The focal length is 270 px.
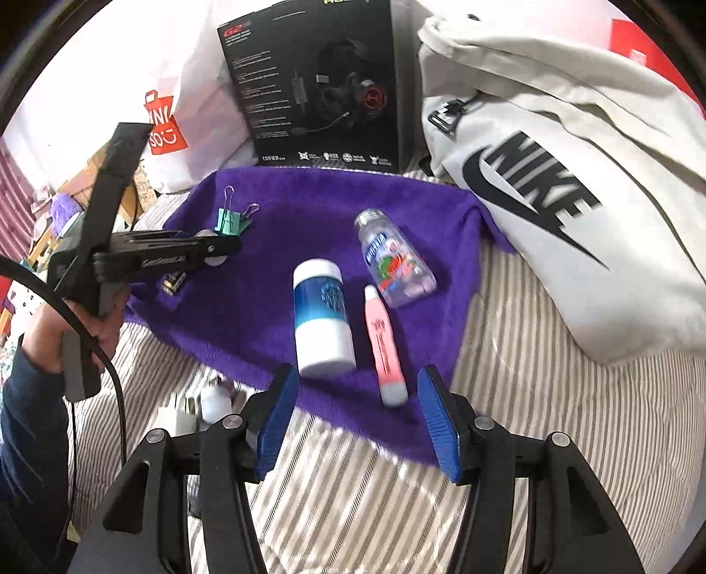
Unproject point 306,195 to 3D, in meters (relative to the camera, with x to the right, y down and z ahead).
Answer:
(-0.056, -0.113, 0.275)

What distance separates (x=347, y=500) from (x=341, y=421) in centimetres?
6.0

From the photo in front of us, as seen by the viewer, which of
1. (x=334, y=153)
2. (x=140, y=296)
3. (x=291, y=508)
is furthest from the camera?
(x=334, y=153)

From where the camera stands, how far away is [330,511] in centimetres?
13.1

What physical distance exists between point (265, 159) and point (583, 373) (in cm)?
44.7

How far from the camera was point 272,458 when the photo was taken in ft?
0.238

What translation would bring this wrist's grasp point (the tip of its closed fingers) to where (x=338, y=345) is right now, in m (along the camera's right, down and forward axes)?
(-0.013, -0.011, 0.025)

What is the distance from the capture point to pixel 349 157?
0.987 feet

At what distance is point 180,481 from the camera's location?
0.180 ft

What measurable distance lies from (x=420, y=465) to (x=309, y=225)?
22.8cm

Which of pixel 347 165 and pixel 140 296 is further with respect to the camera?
pixel 347 165

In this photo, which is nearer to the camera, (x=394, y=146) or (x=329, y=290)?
(x=329, y=290)

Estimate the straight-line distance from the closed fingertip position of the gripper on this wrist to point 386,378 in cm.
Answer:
3.7

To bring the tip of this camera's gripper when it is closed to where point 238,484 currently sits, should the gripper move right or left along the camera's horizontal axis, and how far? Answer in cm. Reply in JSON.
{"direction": "left", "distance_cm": 3.1}

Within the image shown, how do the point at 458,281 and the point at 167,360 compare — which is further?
the point at 167,360

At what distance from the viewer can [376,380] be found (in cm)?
17.2

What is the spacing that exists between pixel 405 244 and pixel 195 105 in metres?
0.315

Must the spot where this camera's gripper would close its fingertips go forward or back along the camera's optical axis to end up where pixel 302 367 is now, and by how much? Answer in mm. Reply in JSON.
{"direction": "forward", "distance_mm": 23}

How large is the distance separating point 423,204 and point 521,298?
0.120m

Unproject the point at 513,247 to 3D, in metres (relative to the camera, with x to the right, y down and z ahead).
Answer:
(0.139, -0.048, 0.213)

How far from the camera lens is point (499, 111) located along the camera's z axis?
0.524ft

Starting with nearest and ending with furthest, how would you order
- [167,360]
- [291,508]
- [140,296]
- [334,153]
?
1. [291,508]
2. [167,360]
3. [140,296]
4. [334,153]

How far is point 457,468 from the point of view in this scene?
6.1 centimetres

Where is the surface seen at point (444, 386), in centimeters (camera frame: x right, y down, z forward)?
(3.2, 3.2, 9.5)

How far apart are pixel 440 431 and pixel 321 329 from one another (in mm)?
95

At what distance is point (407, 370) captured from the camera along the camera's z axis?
0.173m

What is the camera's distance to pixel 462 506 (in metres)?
0.123
